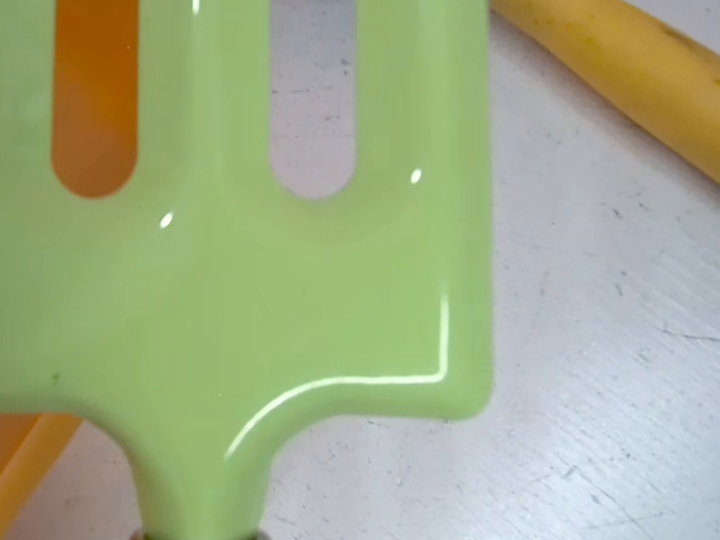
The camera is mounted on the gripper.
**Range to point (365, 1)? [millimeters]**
Approx. 99 millimeters

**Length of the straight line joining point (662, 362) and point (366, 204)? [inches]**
Approx. 6.8 inches

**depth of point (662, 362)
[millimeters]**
Approx. 236 millimeters

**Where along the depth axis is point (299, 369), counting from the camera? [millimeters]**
Approx. 85 millimeters

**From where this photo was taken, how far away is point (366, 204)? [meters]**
Approx. 0.092 meters

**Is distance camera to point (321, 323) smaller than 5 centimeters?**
No

